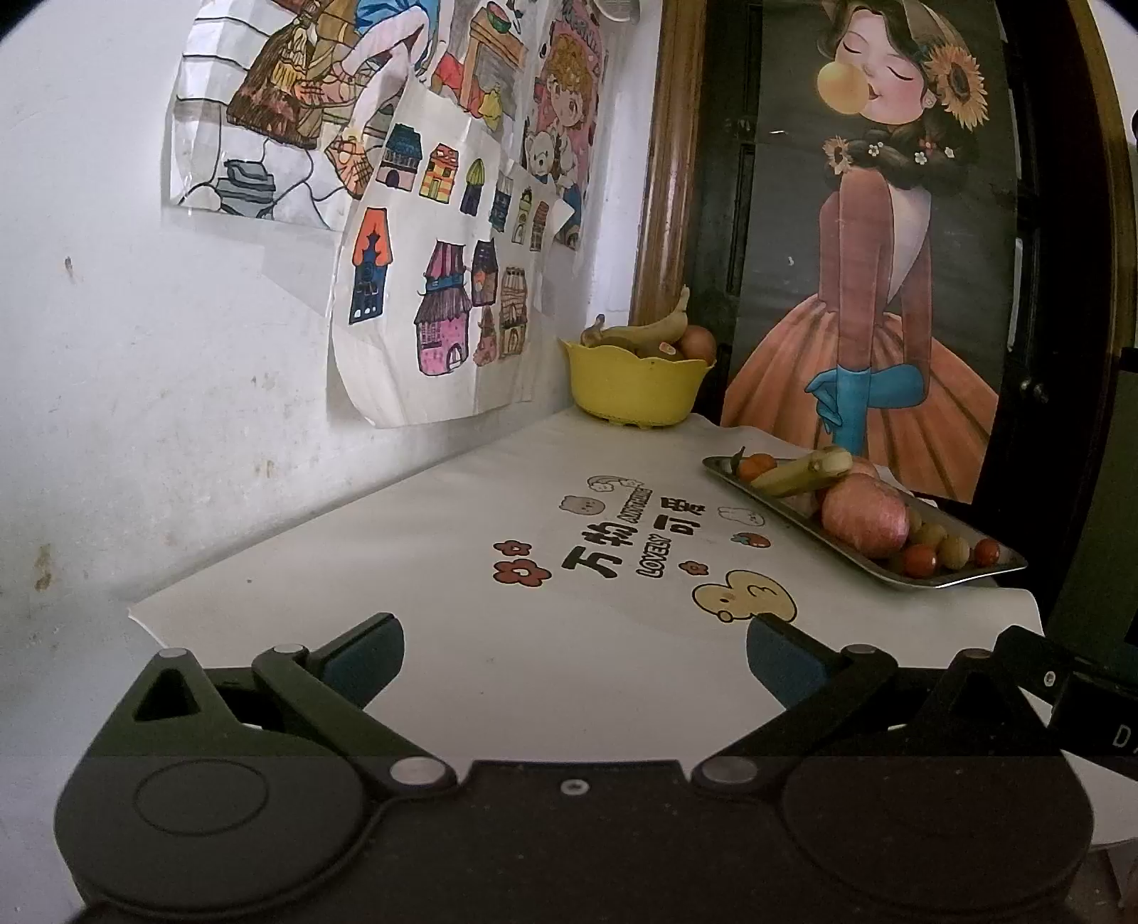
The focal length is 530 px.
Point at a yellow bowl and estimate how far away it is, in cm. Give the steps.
Location: (618, 386)
Edges: (570, 377), (695, 397)
Span in pixels = sqrt((695 - 570)**2 + (397 - 377)**2) = 127 px
True span ~ 16.4 cm
Depth = focal length * true span / span in pixels = 530 * 16.4 / 127 = 68.4 cm
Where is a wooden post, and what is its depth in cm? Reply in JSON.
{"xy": [673, 136], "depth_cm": 69.6}
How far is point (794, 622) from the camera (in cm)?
25.7
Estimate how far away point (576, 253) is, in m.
0.704
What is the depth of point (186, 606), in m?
0.185
